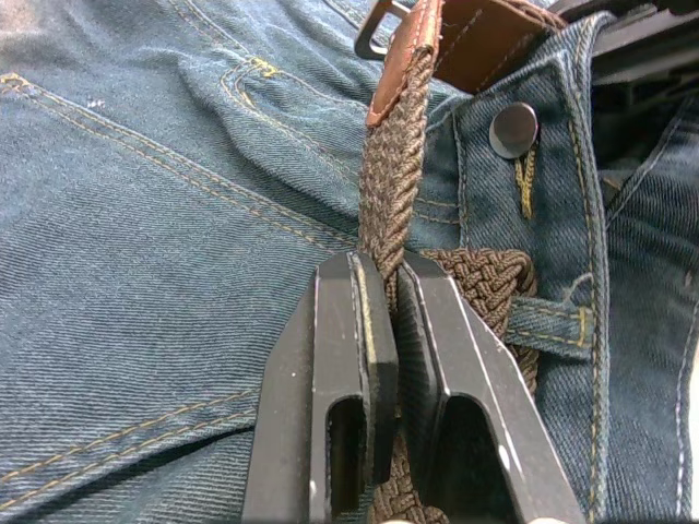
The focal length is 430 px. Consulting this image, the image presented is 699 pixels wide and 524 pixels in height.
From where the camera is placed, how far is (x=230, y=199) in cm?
16.0

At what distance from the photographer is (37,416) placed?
103 millimetres

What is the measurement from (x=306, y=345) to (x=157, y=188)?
0.123 meters

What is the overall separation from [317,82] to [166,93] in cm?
7.3

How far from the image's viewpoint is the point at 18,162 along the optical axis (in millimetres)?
159

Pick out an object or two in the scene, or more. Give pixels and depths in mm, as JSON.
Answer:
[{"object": "braided belt", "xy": [392, 164], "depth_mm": 91}, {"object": "round metal button", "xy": [513, 130], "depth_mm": 128}]

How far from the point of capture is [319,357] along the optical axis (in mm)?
62

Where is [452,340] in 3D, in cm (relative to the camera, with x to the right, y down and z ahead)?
(1.5, 1.2, 6.5)

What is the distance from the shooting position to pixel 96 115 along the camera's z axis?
18.3 cm

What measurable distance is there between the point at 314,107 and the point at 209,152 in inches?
2.20

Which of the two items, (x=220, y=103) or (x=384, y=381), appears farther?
(x=220, y=103)

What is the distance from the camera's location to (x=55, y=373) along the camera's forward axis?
11.1 centimetres

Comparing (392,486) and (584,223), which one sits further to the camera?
(584,223)

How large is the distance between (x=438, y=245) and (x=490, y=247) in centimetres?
1.8

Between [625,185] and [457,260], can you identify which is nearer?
[457,260]

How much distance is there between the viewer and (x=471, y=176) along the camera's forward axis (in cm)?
13.9

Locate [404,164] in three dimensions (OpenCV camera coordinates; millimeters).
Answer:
(11, -20, 85)

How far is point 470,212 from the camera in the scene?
136 millimetres
